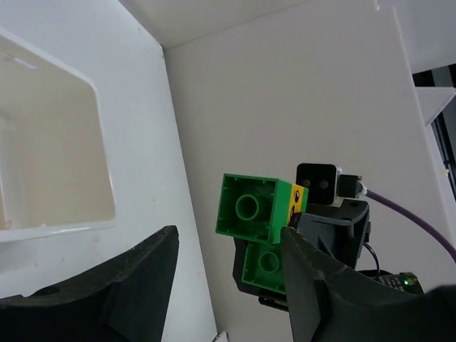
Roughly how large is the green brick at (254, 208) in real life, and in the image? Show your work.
Real size: about 3.7 cm
Opposite edges: (219, 203), (289, 214)
Apparent size = sqrt((289 - 219)^2 + (214 - 203)^2) = 71 px
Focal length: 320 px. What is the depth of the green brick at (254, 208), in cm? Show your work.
Distance from the camera = focal length * real size / apparent size = 320 * 3.7 / 71 = 16.7 cm
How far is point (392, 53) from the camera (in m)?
0.69
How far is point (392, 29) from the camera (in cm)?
69.5
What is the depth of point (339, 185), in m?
0.31
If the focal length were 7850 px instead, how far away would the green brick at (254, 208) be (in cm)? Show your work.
Distance from the camera = focal length * real size / apparent size = 7850 * 3.7 / 71 = 409.1 cm
